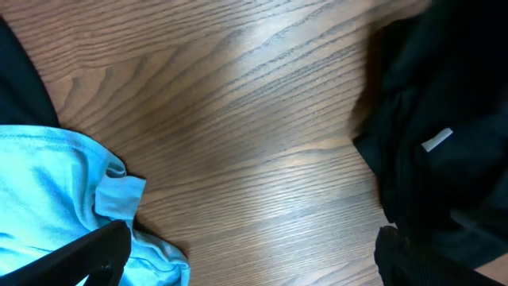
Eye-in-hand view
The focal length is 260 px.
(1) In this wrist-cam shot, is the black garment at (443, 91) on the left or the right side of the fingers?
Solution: Going by the photo, right.
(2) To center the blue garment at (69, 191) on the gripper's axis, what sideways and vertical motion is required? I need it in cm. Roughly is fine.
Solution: Move 17 cm left and 7 cm down.
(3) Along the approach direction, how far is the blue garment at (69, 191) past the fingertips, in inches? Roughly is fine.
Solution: About 5 in, forward only.
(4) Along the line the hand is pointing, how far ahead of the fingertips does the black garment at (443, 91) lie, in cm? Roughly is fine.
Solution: 14 cm or so.
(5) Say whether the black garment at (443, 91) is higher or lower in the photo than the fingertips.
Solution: In the photo, the black garment at (443, 91) appears higher than the fingertips.
